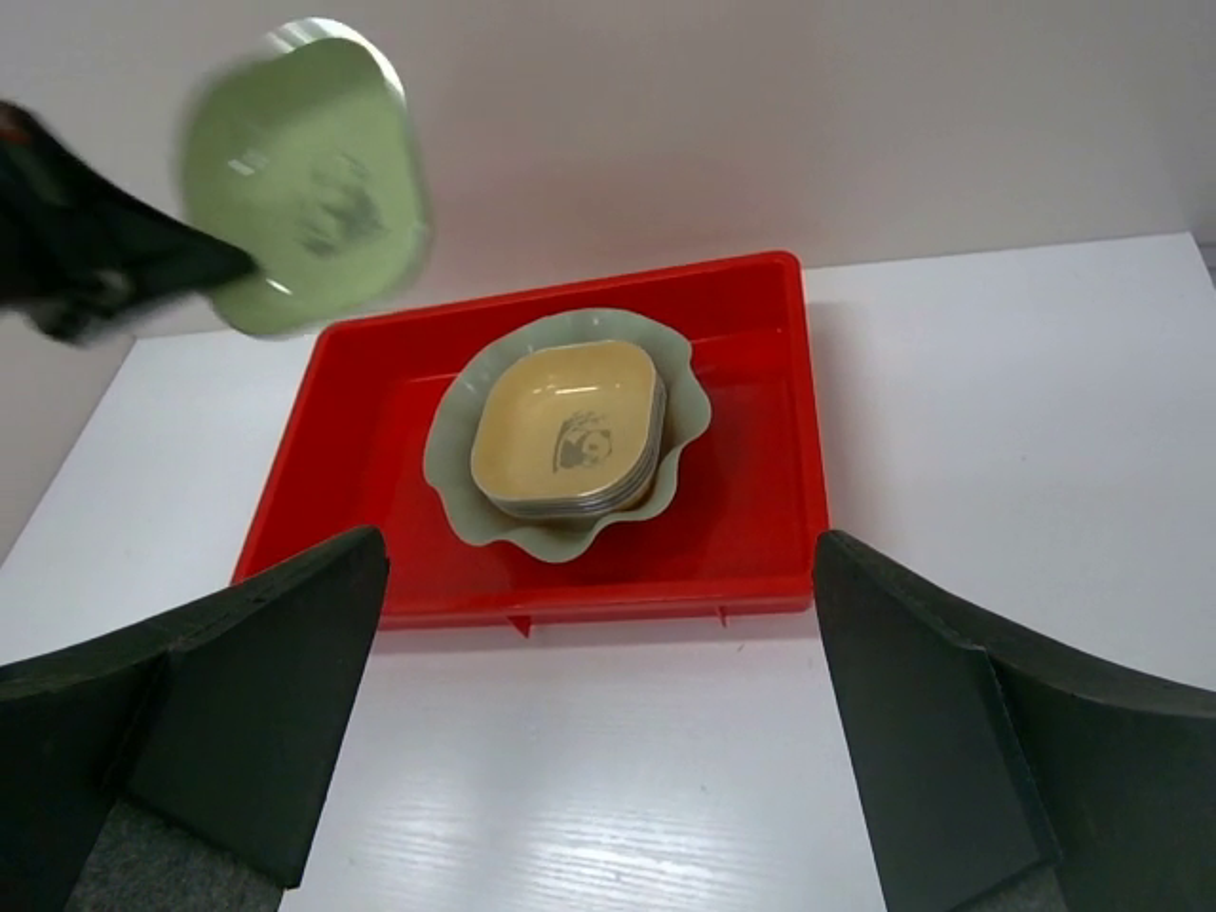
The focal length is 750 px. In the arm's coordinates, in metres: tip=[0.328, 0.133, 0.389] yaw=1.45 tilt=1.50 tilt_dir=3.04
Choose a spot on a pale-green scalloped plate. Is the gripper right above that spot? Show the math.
Pale-green scalloped plate: pixel (572, 540)
Where the gripper would land: (794, 833)
Error right in the picture ≈ -0.126 m
Error up in the picture ≈ 0.184 m
Picture right, in the arm's axes = (cos(yaw), sin(yaw)) = (cos(1.45), sin(1.45)) = (0.121, 0.993)
Picture up, in the arm's axes = (-sin(yaw), cos(yaw)) = (-0.993, 0.121)
Move = error right × picture right + error up × picture up = -0.126 × (0.121, 0.993) + 0.184 × (-0.993, 0.121) = (-0.198, -0.103) m
Target = tip + move = (0.328, 0.133) + (-0.198, -0.103) = (0.130, 0.030) m
Distance to move = √((-0.198)² + (-0.103)²) = 0.223 m
Lined up (within 0.02 m)? 0.223 ≥ 0.02, so no
